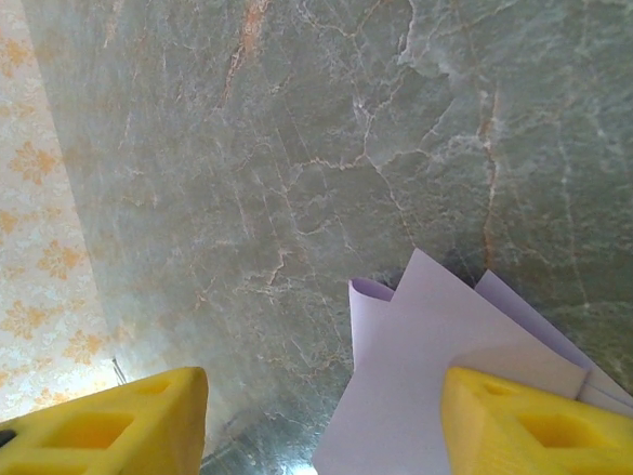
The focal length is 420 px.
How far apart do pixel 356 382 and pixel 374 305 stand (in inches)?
1.03

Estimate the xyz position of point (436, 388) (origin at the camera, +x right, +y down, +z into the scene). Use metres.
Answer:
(0.027, 0.034, 0.096)

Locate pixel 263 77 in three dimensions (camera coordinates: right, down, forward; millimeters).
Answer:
(-16, -49, 128)

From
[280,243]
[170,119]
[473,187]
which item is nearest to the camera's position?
[473,187]

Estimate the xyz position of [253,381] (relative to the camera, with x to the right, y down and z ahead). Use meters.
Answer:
(-0.029, 0.067, 0.200)

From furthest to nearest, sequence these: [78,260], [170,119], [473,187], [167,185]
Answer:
1. [78,260]
2. [167,185]
3. [170,119]
4. [473,187]

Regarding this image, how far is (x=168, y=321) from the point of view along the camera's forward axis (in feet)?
1.016

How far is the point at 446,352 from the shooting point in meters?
0.090

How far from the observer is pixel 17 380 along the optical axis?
23.90 inches

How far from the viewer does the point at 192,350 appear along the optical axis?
0.903 ft

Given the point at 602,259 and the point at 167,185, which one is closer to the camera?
the point at 602,259

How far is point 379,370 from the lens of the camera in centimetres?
10.7

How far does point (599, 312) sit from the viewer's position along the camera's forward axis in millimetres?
67

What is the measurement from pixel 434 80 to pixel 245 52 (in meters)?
0.075

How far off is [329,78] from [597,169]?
6.5 centimetres

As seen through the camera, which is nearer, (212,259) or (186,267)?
(212,259)

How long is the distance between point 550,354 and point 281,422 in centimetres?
13.7

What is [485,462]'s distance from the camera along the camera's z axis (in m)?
0.071

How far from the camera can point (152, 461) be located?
0.219 feet

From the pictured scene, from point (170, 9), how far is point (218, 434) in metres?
0.244

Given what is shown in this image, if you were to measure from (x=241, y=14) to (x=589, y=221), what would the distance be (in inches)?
4.43

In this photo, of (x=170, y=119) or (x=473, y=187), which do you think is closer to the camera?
(x=473, y=187)

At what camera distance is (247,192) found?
15.6 centimetres
